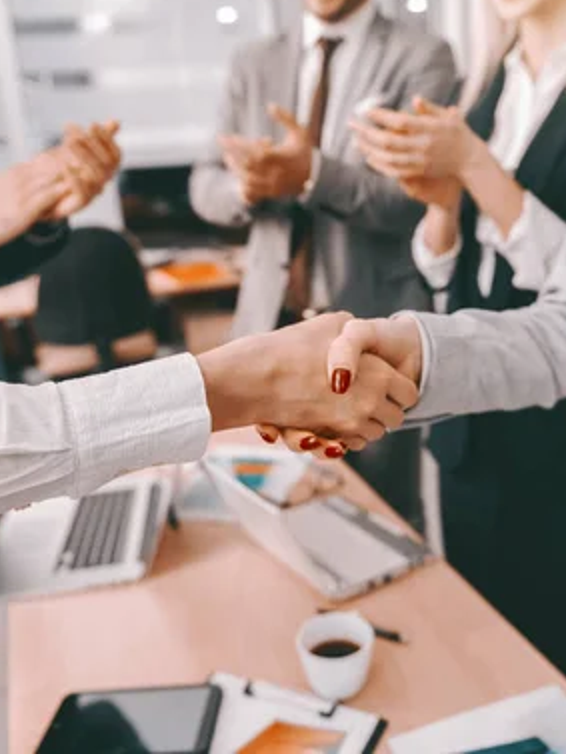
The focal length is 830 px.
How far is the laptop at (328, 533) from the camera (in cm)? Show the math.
Edge pixels: (220, 448), (382, 584)
Actual span across the view ≈ 35.3 cm
Span in the image = sqrt((382 - 220)^2 + (584 - 448)^2) = 212 px
Distance from the camera = focal length * actual span / span in the image = 830 * 35.3 / 212 = 138.2 cm
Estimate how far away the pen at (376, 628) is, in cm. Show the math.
Edge pixels: (316, 611), (404, 640)
Actual span across the view ≈ 13.2 cm
Span in the image = sqrt((404 - 316)^2 + (640 - 611)^2) = 93 px
Distance from the camera = focal length * actual span / span in the image = 830 * 13.2 / 93 = 117.8 cm
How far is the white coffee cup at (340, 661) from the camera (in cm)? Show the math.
Edge pixels: (336, 611), (336, 701)
Actual span across the view ≈ 11.6 cm
Span in the image = 701 - 611 = 90 px
Distance from the camera = focal length * actual span / span in the image = 830 * 11.6 / 90 = 107.0 cm
